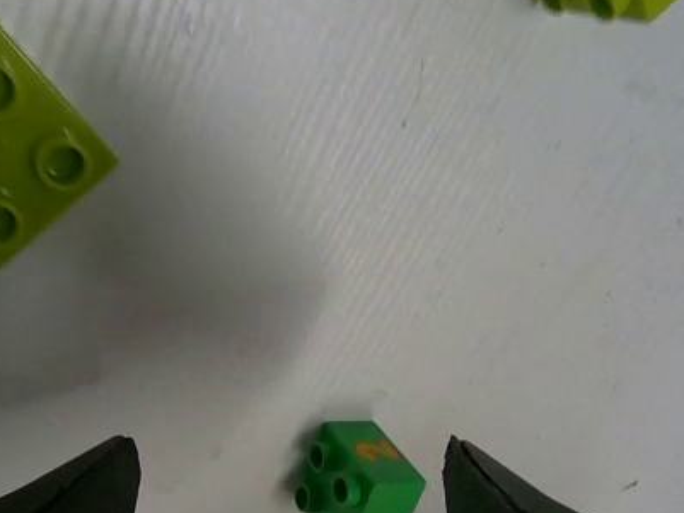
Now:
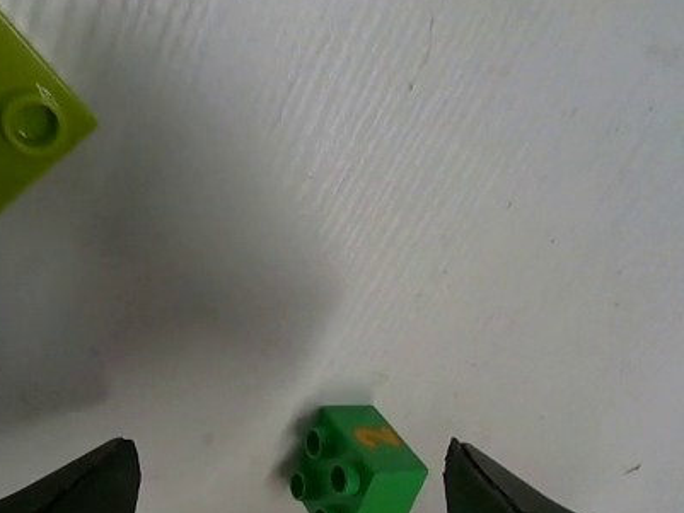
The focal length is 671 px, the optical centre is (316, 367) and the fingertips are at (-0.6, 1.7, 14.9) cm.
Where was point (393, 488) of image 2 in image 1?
[392, 498]
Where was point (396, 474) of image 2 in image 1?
[395, 485]
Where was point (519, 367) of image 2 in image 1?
[514, 385]
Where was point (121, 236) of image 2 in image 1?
[137, 261]
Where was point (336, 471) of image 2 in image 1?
[338, 482]
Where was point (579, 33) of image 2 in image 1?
[560, 73]
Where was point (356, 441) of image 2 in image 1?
[357, 454]
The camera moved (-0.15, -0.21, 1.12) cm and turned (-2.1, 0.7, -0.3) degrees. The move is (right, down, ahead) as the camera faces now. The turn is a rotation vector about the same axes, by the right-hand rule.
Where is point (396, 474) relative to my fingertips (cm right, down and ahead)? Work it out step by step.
In image 1: (395, 485)
Lens distortion: small
Without the rotation = (395, 485) rotated by (2.1, -0.7, 0.3) degrees = (386, 460)
Parallax in y = 460 - 474 = -14 px
Pixels from centre = 460 - 367 = 93 px
Depth = (focal length * move down - pixels from centre * move ahead) / parallax = (671 * (-0.21) - 93 * 1.12) / (-14) = (-140.91 - 104.16) / (-14) = -245.07 / (-14) = 17.5 cm
Right of the camera = (x - centre x) * depth / focal length = (396 - 316) * 17.5 / 671 = 2.1 cm
Down from the camera = (y - centre y) * depth / focal length = (474 - 367) * 17.5 / 671 = 2.8 cm
From the fingertips = (right, down, depth) - fingertips = (2.1, 2.8, 17.5) - (-0.6, 1.7, 14.9) = (2.7, 1.1, 2.6) cm
Is that point where the fingertips would close? no
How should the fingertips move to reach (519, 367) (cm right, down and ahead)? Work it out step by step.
In image 1: (514, 385)
Lens distortion: small
Without the rotation = (514, 385) rotated by (2.1, -0.7, 0.3) degrees = (505, 361)
Parallax in x = 505 - 519 = -14 px
Pixels from centre = 505 - 316 = 189 px
Depth = (focal length * move right - pixels from centre * move ahead) / parallax = (671 * (-0.15) - 189 * 1.12) / (-14) = (-100.65 - 211.68) / (-14) = -312.33 / (-14) = 22.3 cm
Right of the camera = (x - centre x) * depth / focal length = (519 - 316) * 22.3 / 671 = 6.7 cm
Down from the camera = (y - centre y) * depth / focal length = (367 - 367) * 22.3 / 671 = 0.0 cm
From the fingertips = (right, down, depth) - fingertips = (6.7, 0.0, 22.3) - (-0.6, 1.7, 14.9) = (7.3, -1.7, 7.4) cm
Is that point where the fingertips would close? no
